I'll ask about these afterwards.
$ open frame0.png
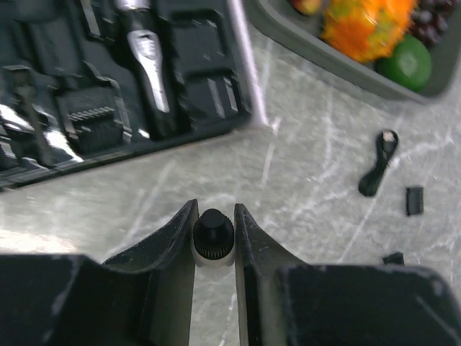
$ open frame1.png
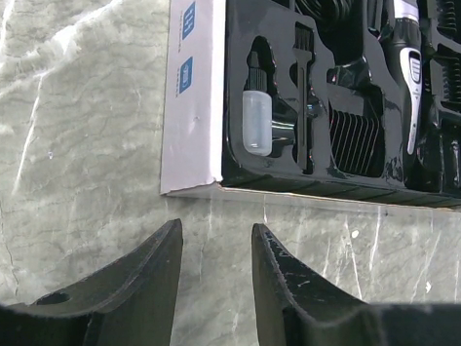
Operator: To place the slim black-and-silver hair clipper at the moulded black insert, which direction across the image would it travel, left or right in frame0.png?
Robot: Left.
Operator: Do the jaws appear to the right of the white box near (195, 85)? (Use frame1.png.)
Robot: Yes.
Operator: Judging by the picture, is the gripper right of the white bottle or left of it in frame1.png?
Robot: Left.
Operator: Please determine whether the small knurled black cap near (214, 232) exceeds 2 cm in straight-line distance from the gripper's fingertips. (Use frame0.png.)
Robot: Yes.
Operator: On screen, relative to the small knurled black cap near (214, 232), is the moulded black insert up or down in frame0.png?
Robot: Up.
